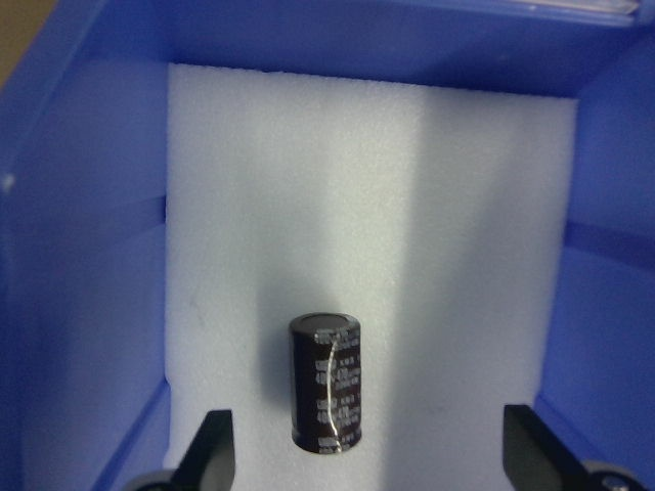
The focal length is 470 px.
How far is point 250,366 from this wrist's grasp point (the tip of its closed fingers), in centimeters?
8.3

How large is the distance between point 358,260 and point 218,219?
0.066 metres

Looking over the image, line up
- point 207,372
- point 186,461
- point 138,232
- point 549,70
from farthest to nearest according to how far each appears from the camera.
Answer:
point 207,372 → point 549,70 → point 138,232 → point 186,461

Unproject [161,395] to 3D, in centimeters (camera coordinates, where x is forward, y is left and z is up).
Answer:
(20.9, 7.6, -6.8)

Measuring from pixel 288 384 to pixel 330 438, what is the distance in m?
0.038

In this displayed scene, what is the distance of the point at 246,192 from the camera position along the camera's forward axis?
0.211 meters

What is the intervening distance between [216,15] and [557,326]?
20.1cm

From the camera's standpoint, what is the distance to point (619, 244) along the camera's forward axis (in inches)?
7.60

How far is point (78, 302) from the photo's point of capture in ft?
0.422

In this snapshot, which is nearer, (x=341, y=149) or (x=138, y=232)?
(x=138, y=232)

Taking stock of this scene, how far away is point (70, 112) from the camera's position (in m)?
0.115

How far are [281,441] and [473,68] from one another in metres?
0.193

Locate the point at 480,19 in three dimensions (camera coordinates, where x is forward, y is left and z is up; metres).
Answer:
(0.163, -0.051, 0.077)

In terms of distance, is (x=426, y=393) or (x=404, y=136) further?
(x=426, y=393)

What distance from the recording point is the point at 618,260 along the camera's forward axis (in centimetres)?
19.3

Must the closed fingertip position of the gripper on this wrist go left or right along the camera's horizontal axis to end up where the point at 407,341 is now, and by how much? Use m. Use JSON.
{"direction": "right", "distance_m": 0.025}

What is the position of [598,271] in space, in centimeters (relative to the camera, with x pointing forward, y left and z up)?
(20.3, -11.4, -1.3)

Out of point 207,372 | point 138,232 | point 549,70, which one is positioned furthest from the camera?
point 207,372

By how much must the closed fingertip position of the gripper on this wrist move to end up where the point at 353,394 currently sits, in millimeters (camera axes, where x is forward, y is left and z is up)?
(44, 2, -5)

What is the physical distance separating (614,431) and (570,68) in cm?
14.9

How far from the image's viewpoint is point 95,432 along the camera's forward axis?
0.145 m

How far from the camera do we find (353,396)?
0.668ft

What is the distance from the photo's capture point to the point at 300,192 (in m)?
0.212

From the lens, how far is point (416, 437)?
23.5cm

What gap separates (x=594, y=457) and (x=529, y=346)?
54mm

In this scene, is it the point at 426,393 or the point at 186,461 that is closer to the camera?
the point at 186,461

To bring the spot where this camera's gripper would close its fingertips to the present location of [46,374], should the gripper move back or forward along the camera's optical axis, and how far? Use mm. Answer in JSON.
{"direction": "back", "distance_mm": 46}
